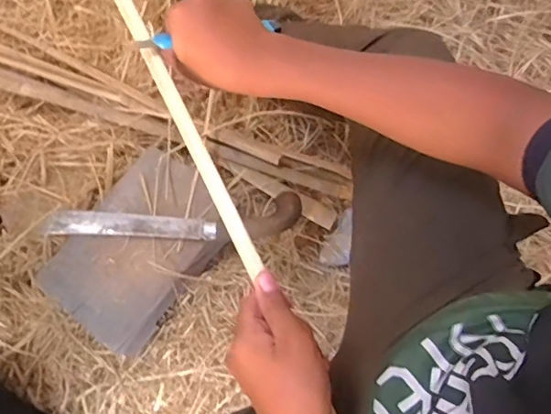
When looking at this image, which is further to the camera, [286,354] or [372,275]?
[372,275]

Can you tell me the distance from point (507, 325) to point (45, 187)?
0.739 meters

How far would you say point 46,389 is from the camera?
0.793 m

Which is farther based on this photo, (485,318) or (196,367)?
(196,367)

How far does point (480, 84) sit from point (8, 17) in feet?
3.004

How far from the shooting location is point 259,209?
2.918 ft

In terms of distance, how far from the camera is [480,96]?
411 mm

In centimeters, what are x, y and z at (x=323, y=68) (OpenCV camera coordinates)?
(4.2, -12.1, 45.0)

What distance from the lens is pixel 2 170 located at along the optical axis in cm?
87.2

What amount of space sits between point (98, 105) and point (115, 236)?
253mm

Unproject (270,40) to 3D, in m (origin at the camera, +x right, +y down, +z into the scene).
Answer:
(-0.005, -0.152, 0.470)

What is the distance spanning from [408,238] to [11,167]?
688mm

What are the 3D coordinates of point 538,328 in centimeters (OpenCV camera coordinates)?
(17.7, 8.2, 34.7)

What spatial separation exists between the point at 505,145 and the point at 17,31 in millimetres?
904

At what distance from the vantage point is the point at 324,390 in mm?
385

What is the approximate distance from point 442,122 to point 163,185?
0.473 meters

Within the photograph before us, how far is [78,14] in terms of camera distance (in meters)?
0.944

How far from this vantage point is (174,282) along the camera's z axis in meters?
0.743

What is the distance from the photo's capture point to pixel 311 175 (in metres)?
0.876

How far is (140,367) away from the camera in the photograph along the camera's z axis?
0.782 m

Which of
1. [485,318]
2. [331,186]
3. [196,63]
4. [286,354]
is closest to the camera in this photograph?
[286,354]

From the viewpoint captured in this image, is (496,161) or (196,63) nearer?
(496,161)

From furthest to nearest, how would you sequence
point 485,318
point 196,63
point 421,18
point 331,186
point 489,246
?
point 421,18
point 331,186
point 489,246
point 196,63
point 485,318
